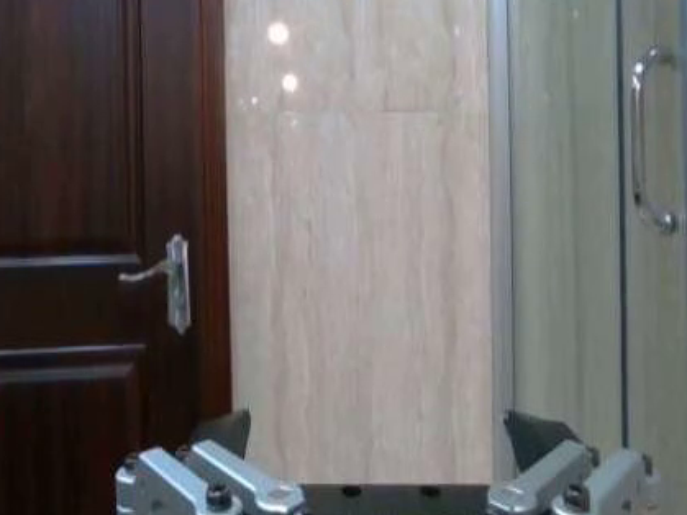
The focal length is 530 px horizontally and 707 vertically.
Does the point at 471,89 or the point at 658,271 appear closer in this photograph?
the point at 658,271

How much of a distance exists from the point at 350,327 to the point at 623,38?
599 mm

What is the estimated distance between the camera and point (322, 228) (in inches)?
40.63

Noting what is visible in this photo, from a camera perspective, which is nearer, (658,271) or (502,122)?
(658,271)

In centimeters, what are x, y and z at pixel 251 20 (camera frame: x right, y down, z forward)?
(-17.6, -34.3, 101.8)

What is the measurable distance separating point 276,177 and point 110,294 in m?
0.40

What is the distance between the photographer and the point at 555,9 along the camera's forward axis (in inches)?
40.05

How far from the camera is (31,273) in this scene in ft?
3.56

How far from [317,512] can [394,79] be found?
37.75 inches

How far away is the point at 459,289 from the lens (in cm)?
105.9

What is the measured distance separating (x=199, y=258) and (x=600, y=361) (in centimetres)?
69.4

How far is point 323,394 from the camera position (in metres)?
1.04

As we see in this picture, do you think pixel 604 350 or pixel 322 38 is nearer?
pixel 604 350

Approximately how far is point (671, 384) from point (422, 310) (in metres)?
0.49

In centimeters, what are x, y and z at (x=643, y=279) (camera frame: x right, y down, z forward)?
(37.0, 2.0, 64.2)

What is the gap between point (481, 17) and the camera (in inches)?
41.61

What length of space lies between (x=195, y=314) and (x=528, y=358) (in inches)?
25.41

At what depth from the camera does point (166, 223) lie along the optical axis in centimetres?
110.2

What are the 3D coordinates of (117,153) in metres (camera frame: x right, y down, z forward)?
(-0.467, -0.162, 1.094)

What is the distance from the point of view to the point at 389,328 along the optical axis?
3.435 feet

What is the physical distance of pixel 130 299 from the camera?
3.605 feet
